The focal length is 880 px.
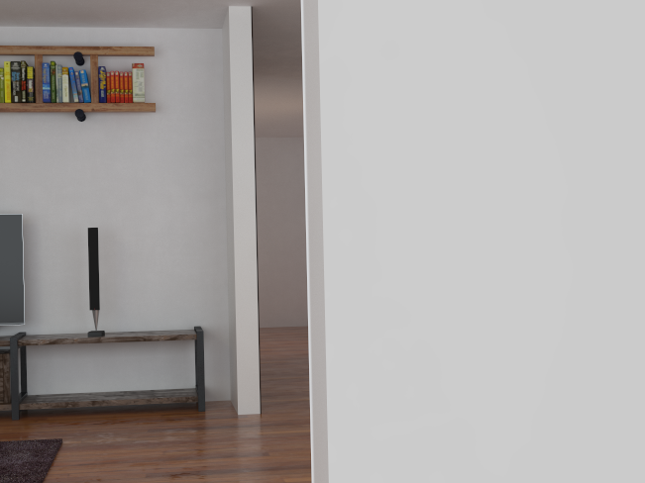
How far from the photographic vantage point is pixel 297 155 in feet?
38.2

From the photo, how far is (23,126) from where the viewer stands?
5650 millimetres

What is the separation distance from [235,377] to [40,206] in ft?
5.60

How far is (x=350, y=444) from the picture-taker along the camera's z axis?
0.94 meters

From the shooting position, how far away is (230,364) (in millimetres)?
5824

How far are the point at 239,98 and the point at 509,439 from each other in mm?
4592

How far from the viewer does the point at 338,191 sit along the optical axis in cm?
94

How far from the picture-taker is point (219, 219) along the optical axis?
588 cm

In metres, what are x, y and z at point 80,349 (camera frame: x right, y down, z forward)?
(-1.59, 0.71, 5.70)

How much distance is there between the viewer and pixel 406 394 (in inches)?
37.6

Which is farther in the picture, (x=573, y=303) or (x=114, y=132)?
(x=114, y=132)

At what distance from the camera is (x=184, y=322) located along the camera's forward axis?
583 cm

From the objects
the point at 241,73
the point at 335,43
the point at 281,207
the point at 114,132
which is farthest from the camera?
the point at 281,207

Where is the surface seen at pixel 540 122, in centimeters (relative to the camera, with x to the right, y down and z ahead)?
(24, -13, 99)

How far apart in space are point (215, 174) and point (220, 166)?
63 mm

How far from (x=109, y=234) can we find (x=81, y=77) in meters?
1.03

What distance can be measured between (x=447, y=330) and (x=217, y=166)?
198 inches

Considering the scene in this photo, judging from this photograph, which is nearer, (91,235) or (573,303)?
(573,303)

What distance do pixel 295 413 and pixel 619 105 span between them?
15.0 ft

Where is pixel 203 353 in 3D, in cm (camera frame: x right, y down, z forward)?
(-75, 71, 547)

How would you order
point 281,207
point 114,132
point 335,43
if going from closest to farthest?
point 335,43, point 114,132, point 281,207

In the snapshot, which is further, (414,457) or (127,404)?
(127,404)

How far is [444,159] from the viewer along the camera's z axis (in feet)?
3.17
